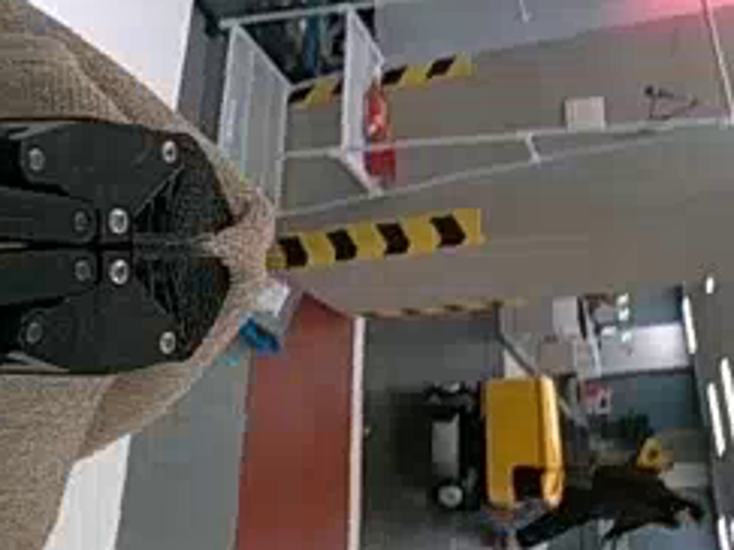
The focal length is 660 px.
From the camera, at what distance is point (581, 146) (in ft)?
6.562

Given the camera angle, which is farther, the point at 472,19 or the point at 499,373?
the point at 499,373

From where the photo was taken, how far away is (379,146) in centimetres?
189.0

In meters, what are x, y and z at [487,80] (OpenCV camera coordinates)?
(0.428, -0.689, 2.251)

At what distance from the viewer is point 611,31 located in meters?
2.123

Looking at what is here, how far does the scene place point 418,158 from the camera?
223.1 cm

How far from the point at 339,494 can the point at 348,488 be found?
97 mm

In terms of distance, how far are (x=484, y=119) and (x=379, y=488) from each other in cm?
186.8

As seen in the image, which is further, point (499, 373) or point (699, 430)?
point (699, 430)

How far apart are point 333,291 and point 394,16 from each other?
1.111 metres

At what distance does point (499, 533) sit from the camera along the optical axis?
5482 millimetres

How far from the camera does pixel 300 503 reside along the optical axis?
8.133 feet

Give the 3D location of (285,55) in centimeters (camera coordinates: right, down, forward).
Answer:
(-31.3, -86.4, 260.1)

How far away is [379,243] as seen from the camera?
2224mm

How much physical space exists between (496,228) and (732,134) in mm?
770

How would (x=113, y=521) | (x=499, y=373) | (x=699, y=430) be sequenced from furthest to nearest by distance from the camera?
(x=699, y=430)
(x=499, y=373)
(x=113, y=521)

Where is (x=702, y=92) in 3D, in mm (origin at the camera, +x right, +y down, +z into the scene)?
(1059, -578, 1926)

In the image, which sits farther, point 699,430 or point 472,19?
point 699,430

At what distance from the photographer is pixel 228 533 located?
80.99 inches

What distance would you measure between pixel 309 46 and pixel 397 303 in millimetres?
1101

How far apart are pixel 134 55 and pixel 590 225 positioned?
164.3 centimetres

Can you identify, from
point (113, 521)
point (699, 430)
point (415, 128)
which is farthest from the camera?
point (699, 430)

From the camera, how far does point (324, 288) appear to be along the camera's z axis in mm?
2636
